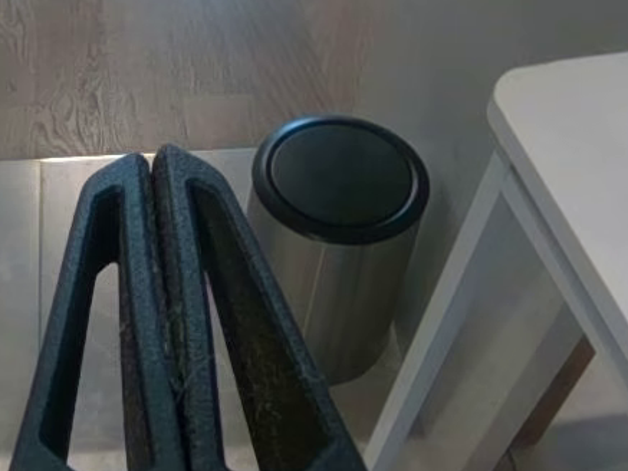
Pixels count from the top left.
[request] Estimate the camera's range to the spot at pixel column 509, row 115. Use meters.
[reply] Approx. 0.565 m.
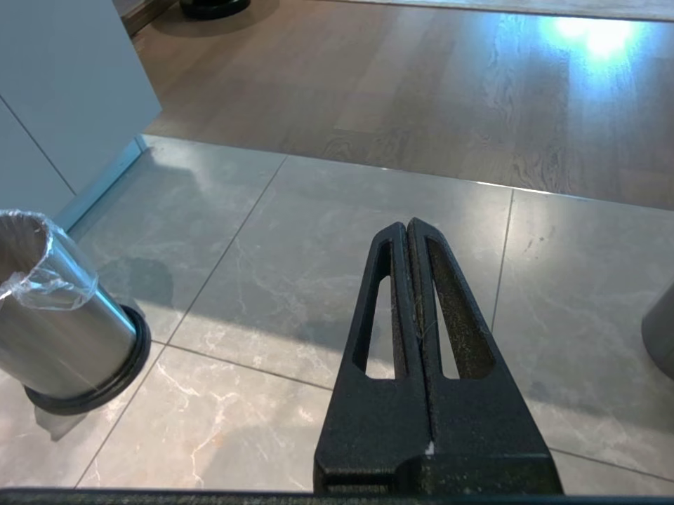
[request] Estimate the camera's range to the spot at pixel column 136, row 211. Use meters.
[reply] Approx. 1.135 m.
